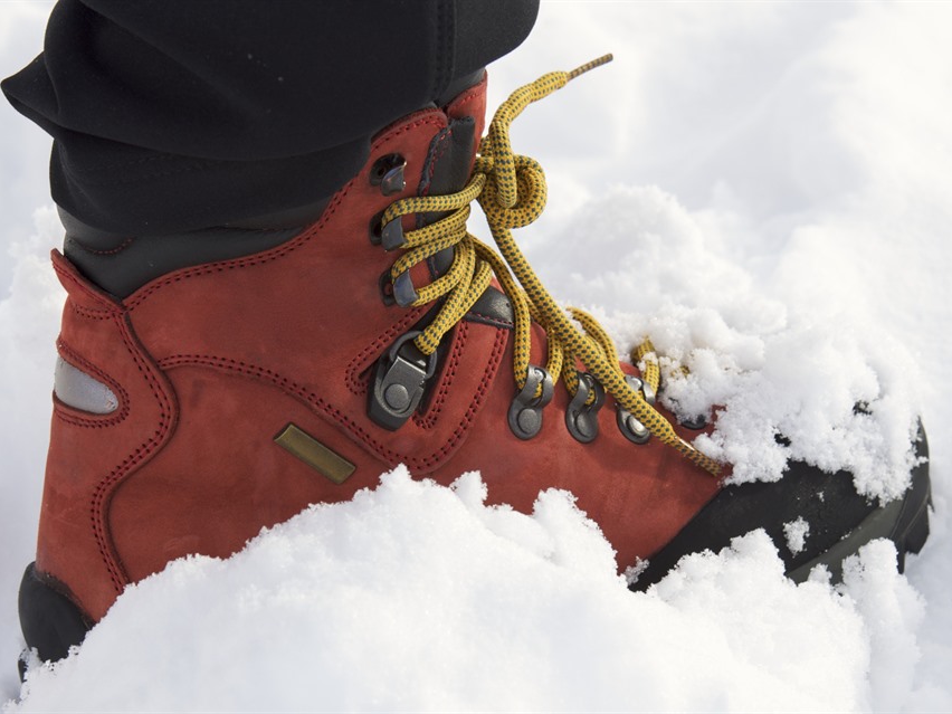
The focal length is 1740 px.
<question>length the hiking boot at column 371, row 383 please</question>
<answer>Maybe 0.282 metres.</answer>
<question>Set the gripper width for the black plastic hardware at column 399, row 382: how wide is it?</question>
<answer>I'd put it at 0.017 metres.</answer>
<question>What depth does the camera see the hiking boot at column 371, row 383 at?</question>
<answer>0.559 metres or so.</answer>
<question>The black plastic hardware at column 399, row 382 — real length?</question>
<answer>It's 0.033 metres long.</answer>
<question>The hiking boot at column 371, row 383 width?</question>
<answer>Looks like 0.116 metres.</answer>
